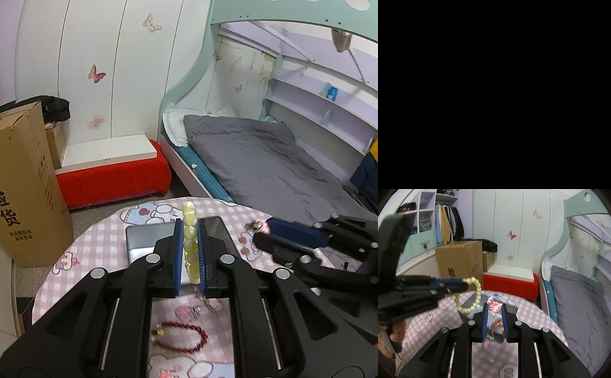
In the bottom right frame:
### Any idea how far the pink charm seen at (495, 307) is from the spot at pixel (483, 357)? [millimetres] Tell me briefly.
~170 mm

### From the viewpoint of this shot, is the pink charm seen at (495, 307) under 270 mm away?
yes

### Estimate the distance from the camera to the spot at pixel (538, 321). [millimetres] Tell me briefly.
The camera is 268 mm from the spot at pixel (538, 321).

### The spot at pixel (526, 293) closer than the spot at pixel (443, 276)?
no

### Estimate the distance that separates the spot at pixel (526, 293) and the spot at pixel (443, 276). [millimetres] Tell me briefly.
The distance is about 1088 mm.

